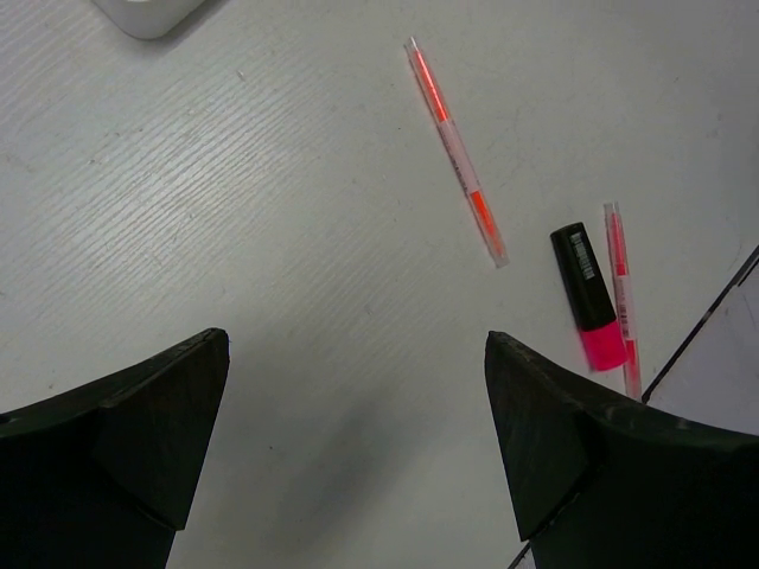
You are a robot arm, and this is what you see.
The pink-and-black marker at column 597, row 320 width?
2.5 cm
how long the pink-and-black marker at column 597, row 320 is?
10.6 cm
